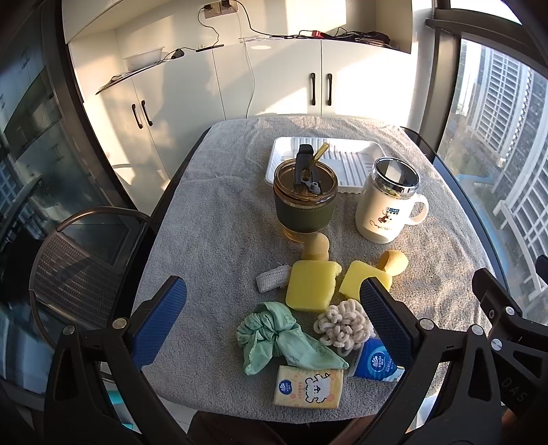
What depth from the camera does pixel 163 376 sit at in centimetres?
19.9

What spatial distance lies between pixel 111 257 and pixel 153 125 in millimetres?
872

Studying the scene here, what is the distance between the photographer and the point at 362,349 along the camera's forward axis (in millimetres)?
196

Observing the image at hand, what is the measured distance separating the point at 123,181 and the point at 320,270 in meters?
1.279

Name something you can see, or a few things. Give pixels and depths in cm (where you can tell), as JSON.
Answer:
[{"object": "mesh chair", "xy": [79, 270]}, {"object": "grey towel", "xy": [212, 240], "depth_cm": 35.2}, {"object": "cream knitted scrunchie", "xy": [343, 325], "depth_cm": 21.8}, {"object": "lidded white mug", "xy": [386, 202], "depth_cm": 25.9}, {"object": "white ridged tray", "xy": [325, 161]}, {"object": "green cloth scrunchie", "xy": [270, 338], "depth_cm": 21.2}]

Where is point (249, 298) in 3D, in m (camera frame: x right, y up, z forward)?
(-0.031, -0.111, 0.276)

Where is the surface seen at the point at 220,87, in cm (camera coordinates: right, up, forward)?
(-19.5, 49.0, 66.5)

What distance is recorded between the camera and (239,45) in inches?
21.23

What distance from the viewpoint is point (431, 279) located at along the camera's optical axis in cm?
25.9

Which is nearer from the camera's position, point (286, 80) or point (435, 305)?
point (435, 305)

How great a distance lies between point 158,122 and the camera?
766 mm

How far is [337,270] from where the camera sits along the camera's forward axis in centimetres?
25.8

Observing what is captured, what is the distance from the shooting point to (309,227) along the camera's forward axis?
287 millimetres

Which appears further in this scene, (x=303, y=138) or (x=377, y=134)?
(x=377, y=134)

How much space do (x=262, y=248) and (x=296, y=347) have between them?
0.560ft

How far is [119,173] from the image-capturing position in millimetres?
989

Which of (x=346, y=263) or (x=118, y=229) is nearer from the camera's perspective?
(x=346, y=263)

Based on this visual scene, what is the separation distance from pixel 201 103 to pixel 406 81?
2.689 ft
